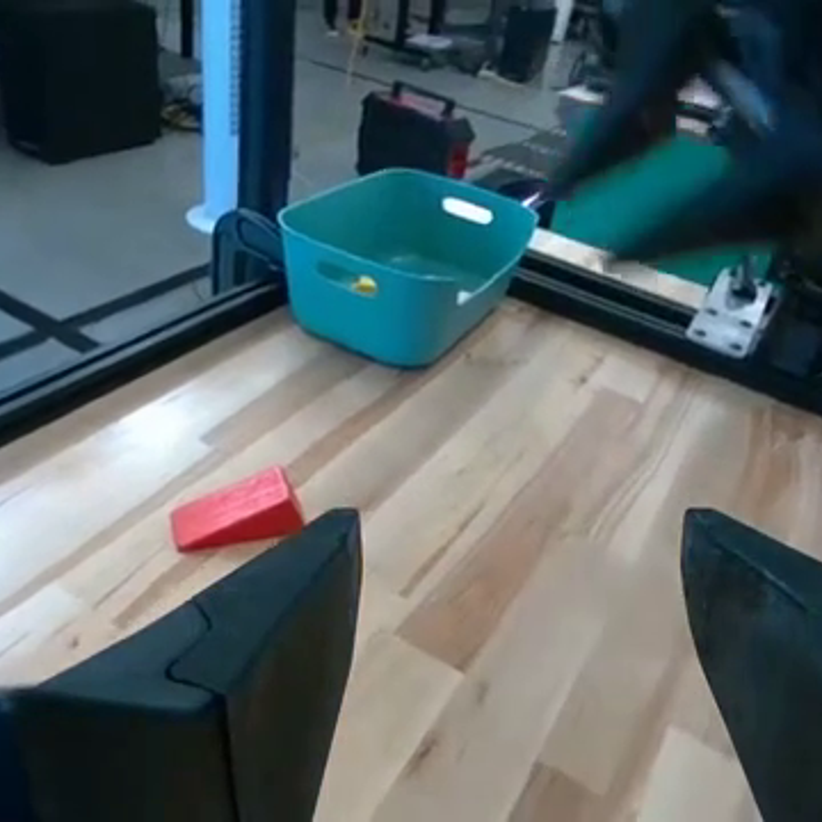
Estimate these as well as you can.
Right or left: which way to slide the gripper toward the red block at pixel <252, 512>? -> left
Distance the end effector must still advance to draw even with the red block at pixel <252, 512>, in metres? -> 0.233 metres
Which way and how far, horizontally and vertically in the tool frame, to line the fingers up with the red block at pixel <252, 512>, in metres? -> 0.115 metres to the left and 0.115 metres down
